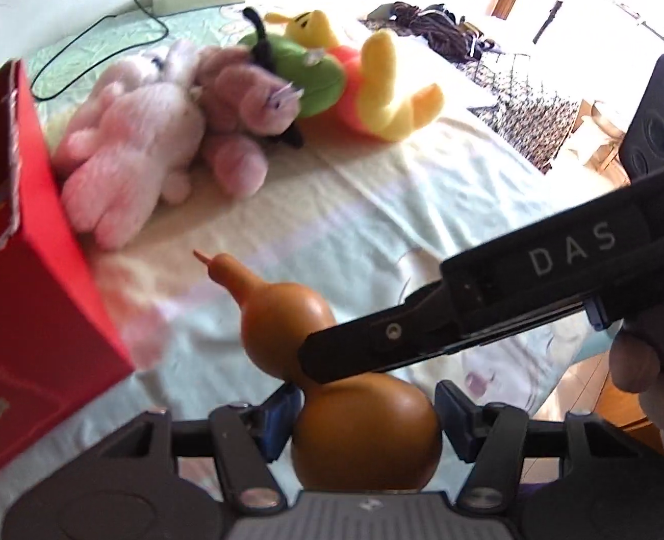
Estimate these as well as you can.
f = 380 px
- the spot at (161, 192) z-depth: 24.9 centimeters
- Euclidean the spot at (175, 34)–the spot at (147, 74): 25.7 centimeters
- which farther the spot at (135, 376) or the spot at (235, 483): The spot at (135, 376)
